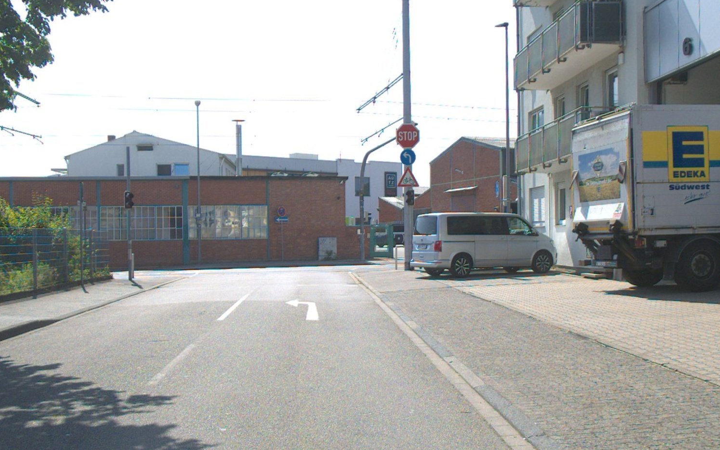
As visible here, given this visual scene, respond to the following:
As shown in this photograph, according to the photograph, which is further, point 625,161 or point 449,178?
point 449,178

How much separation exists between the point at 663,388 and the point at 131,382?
17.3 feet

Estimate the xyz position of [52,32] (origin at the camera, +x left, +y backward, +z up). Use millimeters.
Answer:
(4315, -10899, 2576)

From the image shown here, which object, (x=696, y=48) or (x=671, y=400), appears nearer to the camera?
(x=671, y=400)

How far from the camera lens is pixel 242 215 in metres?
48.3

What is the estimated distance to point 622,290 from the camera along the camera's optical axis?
1705cm

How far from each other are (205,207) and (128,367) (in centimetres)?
3927

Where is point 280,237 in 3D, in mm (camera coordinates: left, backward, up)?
(4961, -48897, -749)

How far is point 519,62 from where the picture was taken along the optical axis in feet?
87.9

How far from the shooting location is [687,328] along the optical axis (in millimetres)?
10671

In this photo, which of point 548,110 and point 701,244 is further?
point 548,110

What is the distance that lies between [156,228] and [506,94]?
24843 mm

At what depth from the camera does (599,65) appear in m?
22.9

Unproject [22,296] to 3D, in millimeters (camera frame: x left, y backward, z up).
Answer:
(8060, -18449, -1631)

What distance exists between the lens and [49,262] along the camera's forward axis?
2223 cm

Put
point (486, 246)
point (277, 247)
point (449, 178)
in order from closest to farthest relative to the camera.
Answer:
1. point (486, 246)
2. point (277, 247)
3. point (449, 178)

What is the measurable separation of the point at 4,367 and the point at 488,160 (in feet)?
185

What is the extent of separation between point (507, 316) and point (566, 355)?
4.12 meters

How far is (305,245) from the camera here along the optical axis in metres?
49.3

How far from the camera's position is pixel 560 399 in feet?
23.3

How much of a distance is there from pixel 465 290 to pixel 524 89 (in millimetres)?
10457

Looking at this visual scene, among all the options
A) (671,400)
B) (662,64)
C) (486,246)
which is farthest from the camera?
(486,246)

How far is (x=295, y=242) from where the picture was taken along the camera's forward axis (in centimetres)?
4922
